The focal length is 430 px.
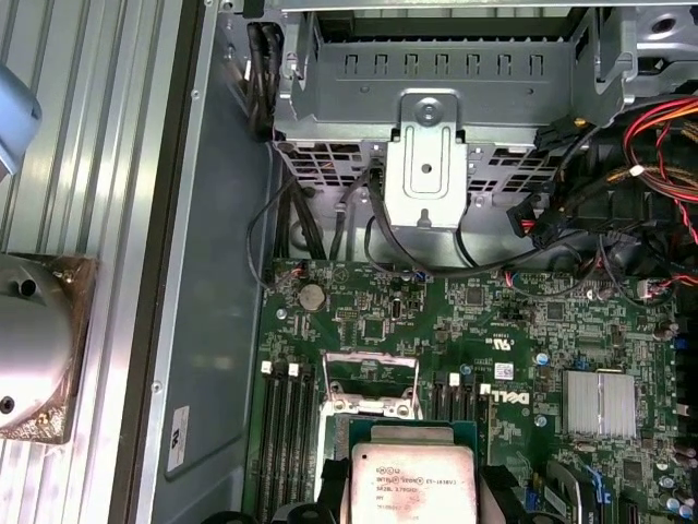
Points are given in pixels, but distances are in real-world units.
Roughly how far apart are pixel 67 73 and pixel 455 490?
1.260 ft

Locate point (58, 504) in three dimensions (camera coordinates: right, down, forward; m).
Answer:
(-0.196, 0.159, 0.287)

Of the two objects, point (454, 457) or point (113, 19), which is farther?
point (113, 19)

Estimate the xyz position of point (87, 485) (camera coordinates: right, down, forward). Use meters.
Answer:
(-0.174, 0.145, 0.284)

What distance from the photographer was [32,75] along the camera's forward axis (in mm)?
324

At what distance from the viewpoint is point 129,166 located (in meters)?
0.317

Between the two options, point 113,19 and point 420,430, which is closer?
point 420,430

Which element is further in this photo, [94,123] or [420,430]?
[94,123]

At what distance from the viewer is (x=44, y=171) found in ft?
1.048

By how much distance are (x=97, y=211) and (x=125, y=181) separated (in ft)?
0.096

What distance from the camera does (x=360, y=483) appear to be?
12.6 cm

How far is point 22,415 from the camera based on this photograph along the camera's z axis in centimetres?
25.8

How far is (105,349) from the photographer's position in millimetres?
284

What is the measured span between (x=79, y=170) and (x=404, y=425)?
30.9 centimetres

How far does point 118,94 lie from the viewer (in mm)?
328

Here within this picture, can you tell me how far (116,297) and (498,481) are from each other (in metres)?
0.267

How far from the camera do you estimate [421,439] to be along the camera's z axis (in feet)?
0.444
